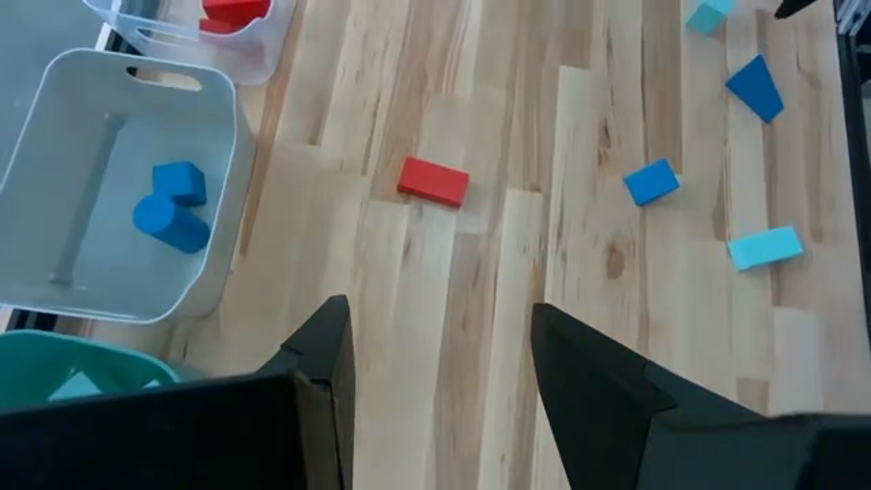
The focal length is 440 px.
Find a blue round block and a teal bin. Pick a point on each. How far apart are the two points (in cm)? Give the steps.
Blue round block: at (165, 219), depth ≈ 32.1 cm
Teal bin: at (59, 366), depth ≈ 33.2 cm
Difference in the image plane ≈ 14.2 cm
Depth difference = 33.2 - 32.1 = 1.1 cm
Straight-line distance = √(difference in the image plane² + depth difference²) = √(14.2² + 1.1²) = 14.2 cm
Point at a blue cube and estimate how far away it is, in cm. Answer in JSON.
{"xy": [177, 177], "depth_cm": 36.0}
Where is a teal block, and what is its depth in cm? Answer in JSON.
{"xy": [772, 245], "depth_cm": 40.8}
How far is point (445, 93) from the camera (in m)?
0.43
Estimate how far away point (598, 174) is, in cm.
42.8
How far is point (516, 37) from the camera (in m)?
0.46
